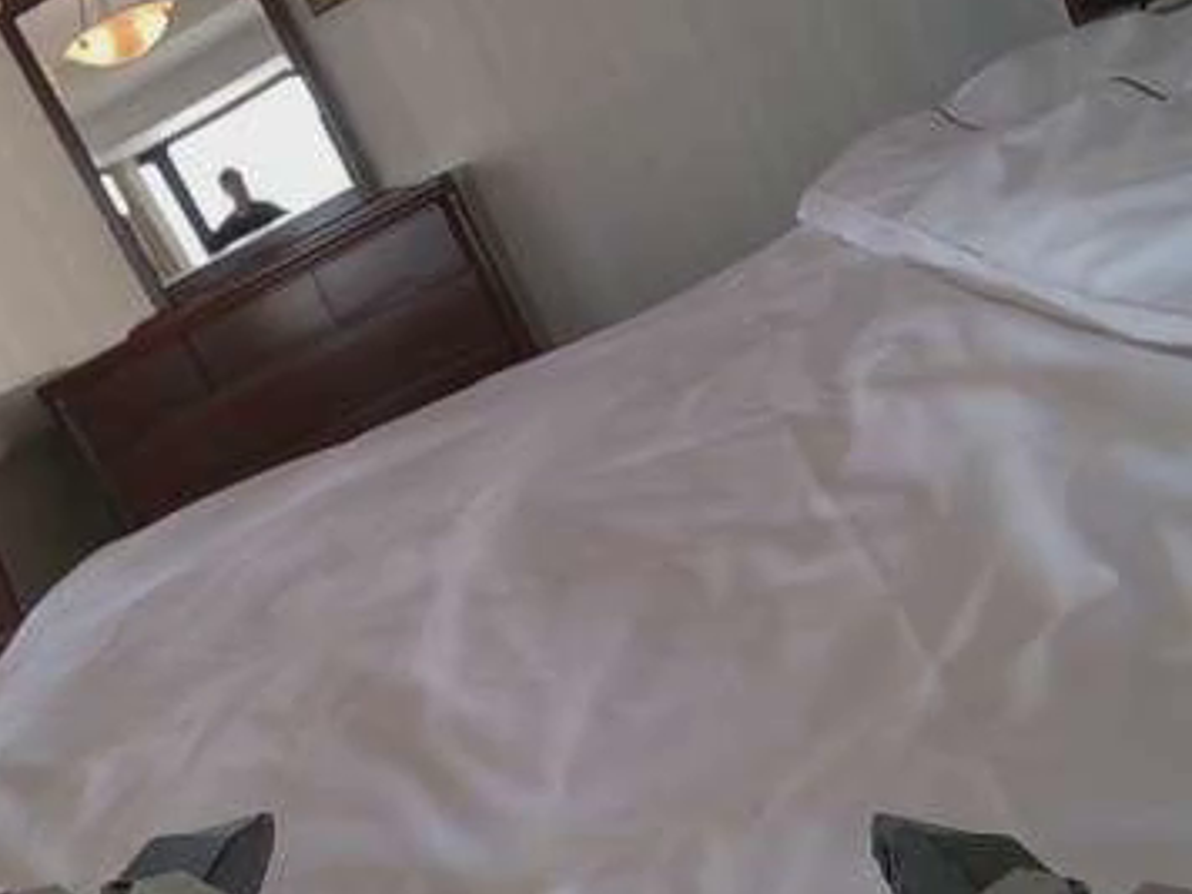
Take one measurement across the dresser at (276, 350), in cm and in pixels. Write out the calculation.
True size ~ 115.4 cm
Edges: (74, 439), (495, 255)
Apparent size = sqrt((495 - 74)**2 + (439 - 255)**2) = 459 px
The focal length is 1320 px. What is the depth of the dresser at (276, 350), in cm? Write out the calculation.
Depth = focal length * true size / apparent size = 1320 * 115.4 / 459 = 331.9 cm
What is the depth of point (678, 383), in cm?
103.0
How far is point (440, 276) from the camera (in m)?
3.133
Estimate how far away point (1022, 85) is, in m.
1.481
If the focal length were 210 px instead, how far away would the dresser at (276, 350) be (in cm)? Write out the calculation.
Depth = focal length * true size / apparent size = 210 * 115.4 / 459 = 52.8 cm
